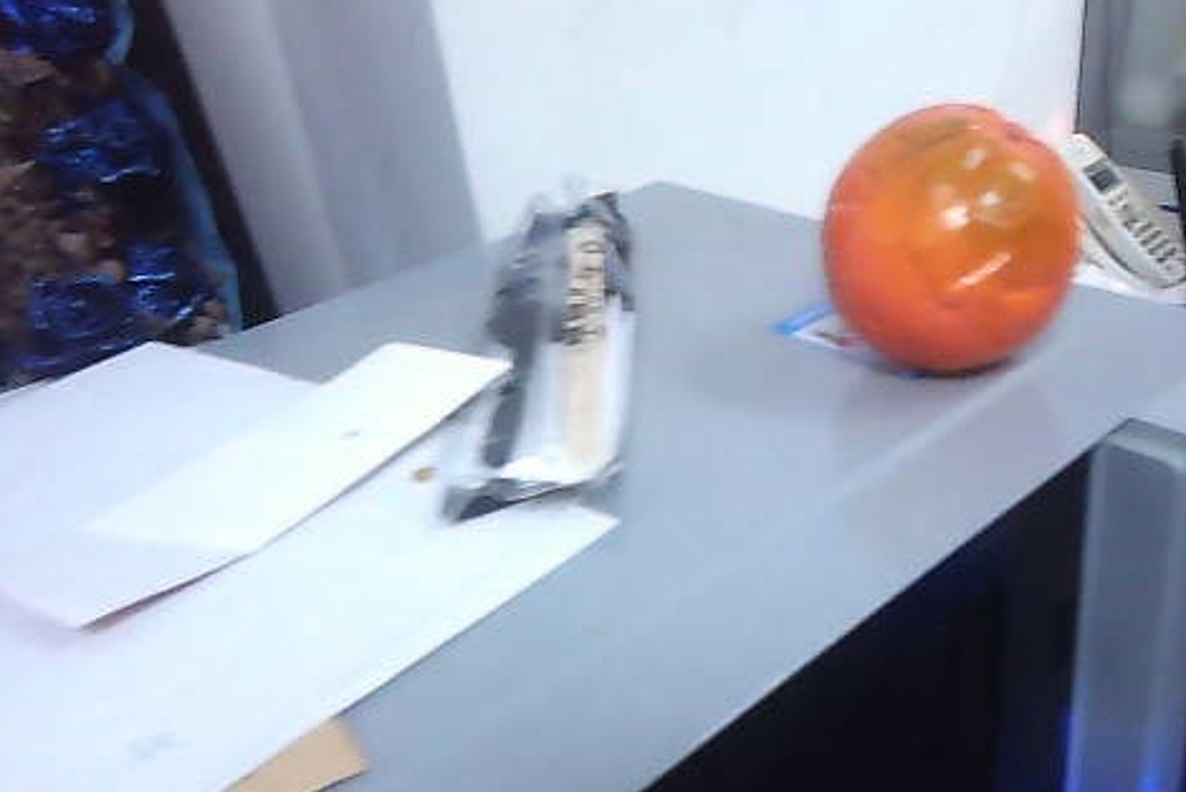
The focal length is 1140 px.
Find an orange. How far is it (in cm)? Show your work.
Position in the image: (949, 236)
Endpoints: (952, 105), (952, 373)
Apparent size = 373 − 105 = 268 px
Real size ≈ 7.6 cm
Depth = focal length × real size / apparent size = 1140 × 7.6 / 268 = 32.3 cm
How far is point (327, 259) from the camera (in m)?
0.767
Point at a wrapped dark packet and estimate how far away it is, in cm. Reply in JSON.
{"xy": [547, 350], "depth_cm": 36.8}
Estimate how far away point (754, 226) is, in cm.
48.0
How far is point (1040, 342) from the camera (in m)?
0.367
